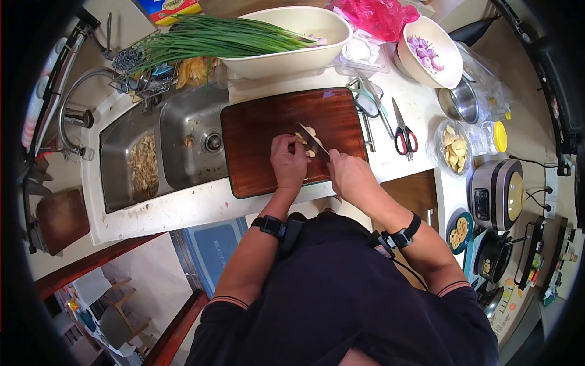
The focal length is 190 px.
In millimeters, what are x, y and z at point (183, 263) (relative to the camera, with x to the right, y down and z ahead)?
(-1014, 653, 1252)

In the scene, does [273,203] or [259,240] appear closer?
[259,240]

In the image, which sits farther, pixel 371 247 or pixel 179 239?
pixel 179 239

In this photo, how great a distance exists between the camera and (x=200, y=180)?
63.3 centimetres

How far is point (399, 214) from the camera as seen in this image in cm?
30.8

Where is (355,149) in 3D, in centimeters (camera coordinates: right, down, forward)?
(14.0, -9.8, 48.6)

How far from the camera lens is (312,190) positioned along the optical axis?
499mm

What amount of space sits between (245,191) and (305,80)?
350 millimetres

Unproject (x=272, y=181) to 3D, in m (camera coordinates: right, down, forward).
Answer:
(-0.079, -0.011, 0.470)

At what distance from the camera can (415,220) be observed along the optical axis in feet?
1.00

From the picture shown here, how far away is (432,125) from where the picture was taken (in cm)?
53.3

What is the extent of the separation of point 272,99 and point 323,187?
27.6 centimetres

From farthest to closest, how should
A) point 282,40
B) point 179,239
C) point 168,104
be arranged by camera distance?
1. point 179,239
2. point 168,104
3. point 282,40

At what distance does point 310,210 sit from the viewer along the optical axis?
1253 mm

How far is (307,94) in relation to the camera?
1.550ft

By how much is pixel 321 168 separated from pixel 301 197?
9.5 cm

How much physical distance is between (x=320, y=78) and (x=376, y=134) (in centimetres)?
23.2

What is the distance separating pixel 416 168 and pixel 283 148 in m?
0.43

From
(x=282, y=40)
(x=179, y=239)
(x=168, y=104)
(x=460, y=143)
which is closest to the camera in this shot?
(x=282, y=40)

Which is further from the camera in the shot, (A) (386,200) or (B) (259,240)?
(B) (259,240)

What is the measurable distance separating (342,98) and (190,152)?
0.58 metres

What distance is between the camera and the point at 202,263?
4.130ft

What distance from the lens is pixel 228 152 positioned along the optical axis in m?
0.46
